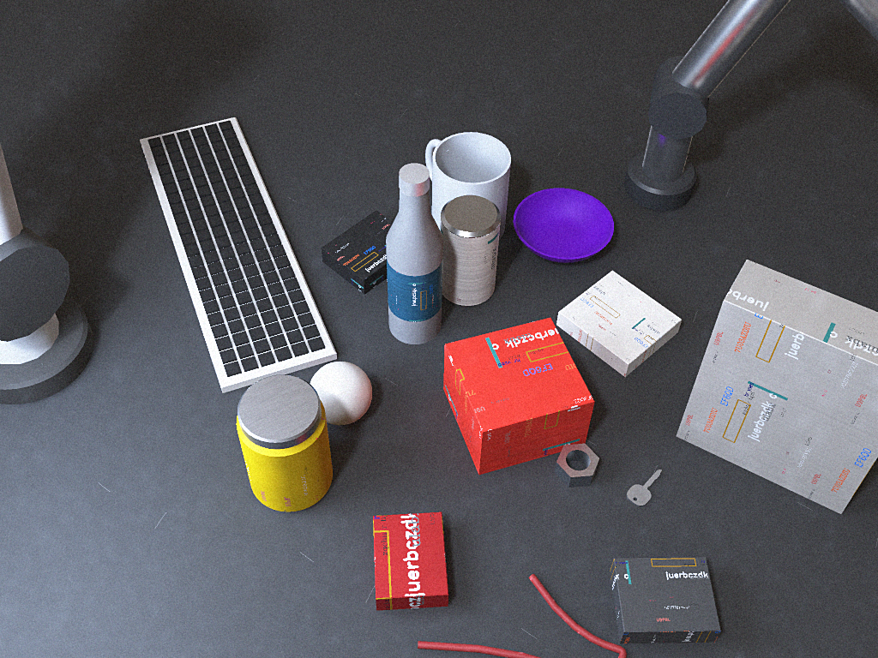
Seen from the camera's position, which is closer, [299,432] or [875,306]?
[299,432]

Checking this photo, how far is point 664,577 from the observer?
3.147ft

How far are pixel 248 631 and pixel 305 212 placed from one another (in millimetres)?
550

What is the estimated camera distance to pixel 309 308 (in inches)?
46.24

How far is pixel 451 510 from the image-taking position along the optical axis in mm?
1032

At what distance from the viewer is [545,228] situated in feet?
4.197

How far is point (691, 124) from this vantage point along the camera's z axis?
1200mm

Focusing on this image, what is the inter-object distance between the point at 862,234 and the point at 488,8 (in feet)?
2.159

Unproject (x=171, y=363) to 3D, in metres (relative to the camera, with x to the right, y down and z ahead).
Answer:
(-0.297, 0.038, 1.143)

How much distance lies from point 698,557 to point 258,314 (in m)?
0.543

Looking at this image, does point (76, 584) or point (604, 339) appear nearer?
point (76, 584)

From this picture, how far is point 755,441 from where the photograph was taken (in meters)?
1.028

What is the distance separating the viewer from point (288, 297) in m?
1.188

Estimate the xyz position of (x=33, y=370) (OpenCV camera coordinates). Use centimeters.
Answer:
(-42.9, 4.4, 109.1)

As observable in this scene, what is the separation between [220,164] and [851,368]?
81.0 centimetres

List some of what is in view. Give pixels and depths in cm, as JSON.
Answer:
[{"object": "ball", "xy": [343, 391], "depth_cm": 104.7}, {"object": "bowl", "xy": [563, 224], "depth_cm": 128.3}]

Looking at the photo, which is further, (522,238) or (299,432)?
(522,238)

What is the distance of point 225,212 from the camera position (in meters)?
1.273
